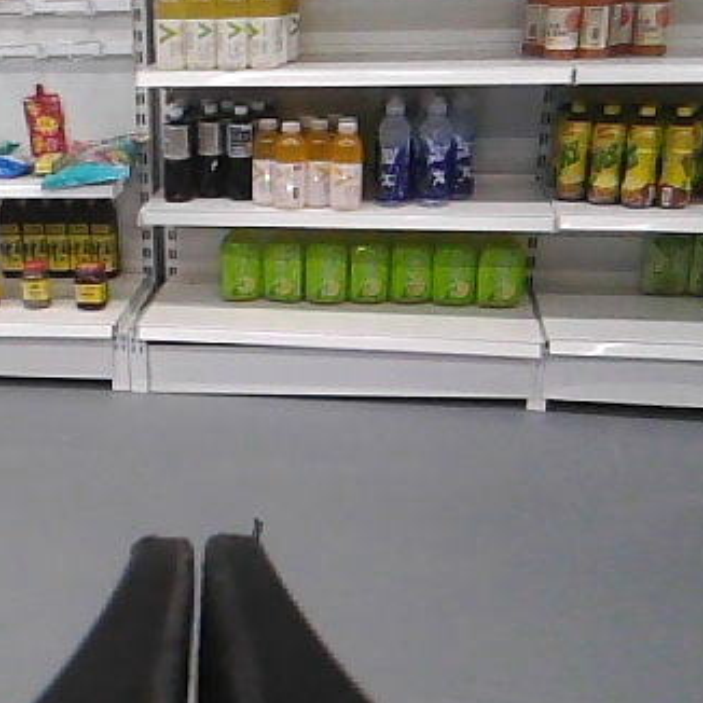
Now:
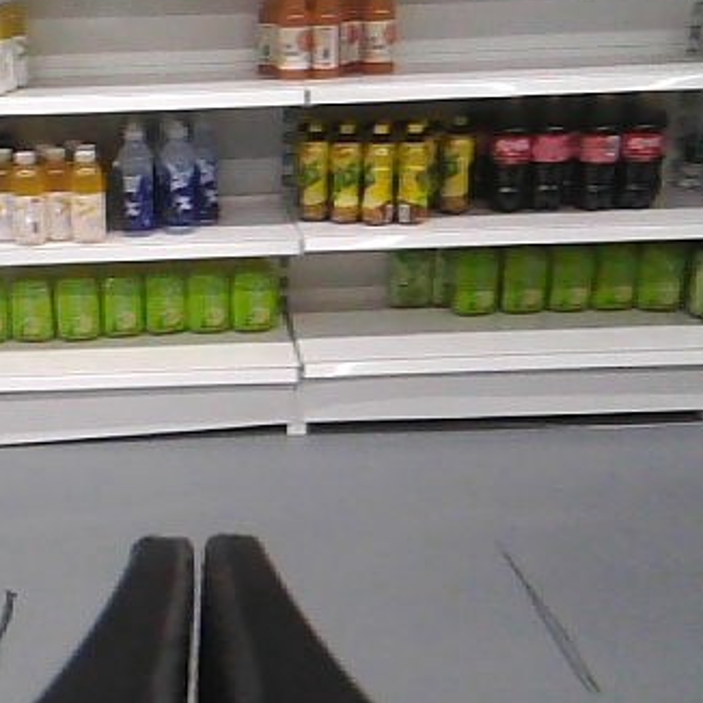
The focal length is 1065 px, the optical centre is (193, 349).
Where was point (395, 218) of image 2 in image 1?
[656, 202]
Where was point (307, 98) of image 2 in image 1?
[572, 77]
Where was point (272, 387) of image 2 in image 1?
[515, 361]
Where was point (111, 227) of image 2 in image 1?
[365, 197]
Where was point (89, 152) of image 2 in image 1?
[351, 124]
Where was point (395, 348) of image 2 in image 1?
[644, 332]
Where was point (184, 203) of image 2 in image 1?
[439, 177]
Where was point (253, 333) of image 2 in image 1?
[496, 308]
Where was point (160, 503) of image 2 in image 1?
[396, 459]
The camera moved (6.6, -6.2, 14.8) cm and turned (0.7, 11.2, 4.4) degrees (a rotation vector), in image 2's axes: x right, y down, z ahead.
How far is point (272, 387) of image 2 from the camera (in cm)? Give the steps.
In image 1: (515, 361)
Lens distortion: small
Without the rotation = (515, 361) rotated by (-0.7, -11.2, -4.4) degrees = (299, 357)
Parallax in y = 357 - 387 = -30 px
Pixels from centre = 357 - 349 = 8 px
Depth = (focal length × move down - pixels from centre × move ahead) / parallax = (1065 × (-6.2) - 8 × 14.8) / (-30) = (-6603 - 118.4) / (-30) = -6721.4 / (-30) = 224.0 cm
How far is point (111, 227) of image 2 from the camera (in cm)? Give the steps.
In image 1: (365, 197)
Lens distortion: small
Without the rotation = (365, 197) rotated by (-0.7, -11.2, -4.4) degrees = (144, 207)
Parallax in x = 144 - 111 = 33 px
Pixels from centre = 144 - 193 = -49 px
Depth = (focal length × move right - pixels from centre × move ahead) / parallax = (1065 × 6.6 - (-49) × 14.8) / 33 = (7029 - (-725.2)) / 33 = 7754.2 / 33 = 235.0 cm
